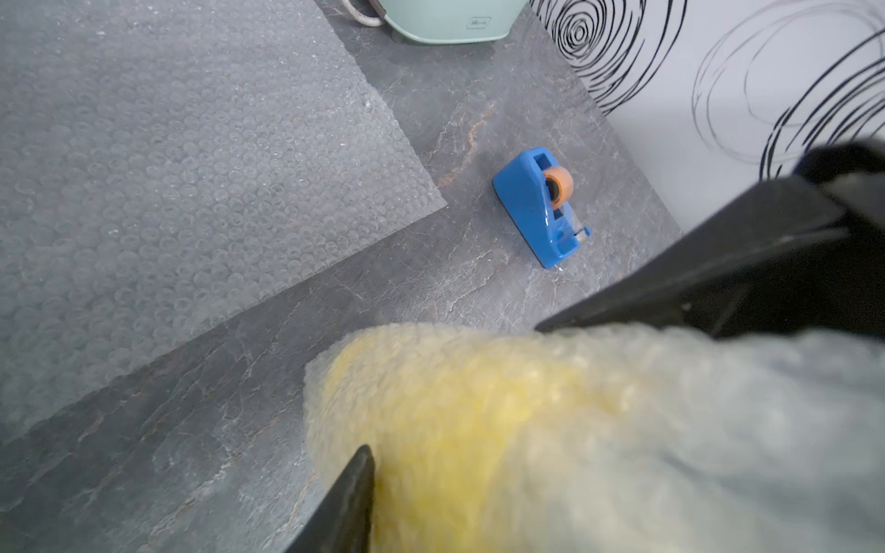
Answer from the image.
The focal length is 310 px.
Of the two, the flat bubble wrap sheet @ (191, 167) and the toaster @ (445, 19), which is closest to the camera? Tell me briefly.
The nearer one is the flat bubble wrap sheet.
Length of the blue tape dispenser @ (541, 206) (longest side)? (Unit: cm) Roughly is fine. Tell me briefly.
Best guess, 11 centimetres.
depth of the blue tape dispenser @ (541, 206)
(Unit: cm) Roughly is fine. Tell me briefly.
Estimated at 32 centimetres.
